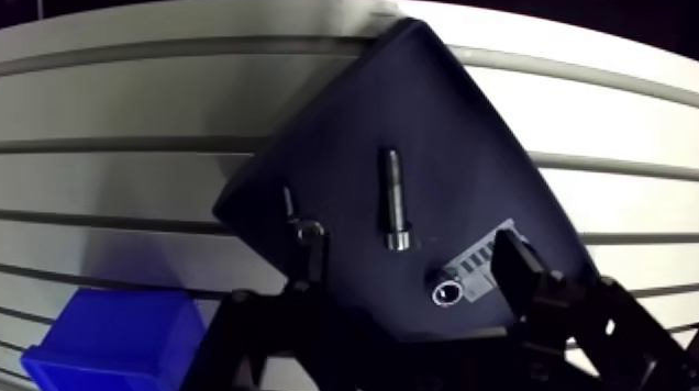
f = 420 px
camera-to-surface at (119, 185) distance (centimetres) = 21.3
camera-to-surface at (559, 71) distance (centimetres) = 19.3
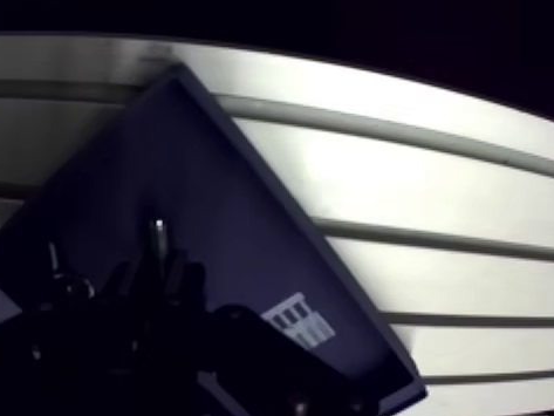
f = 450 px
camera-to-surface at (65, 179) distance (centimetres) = 18.0
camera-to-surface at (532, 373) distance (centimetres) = 28.2
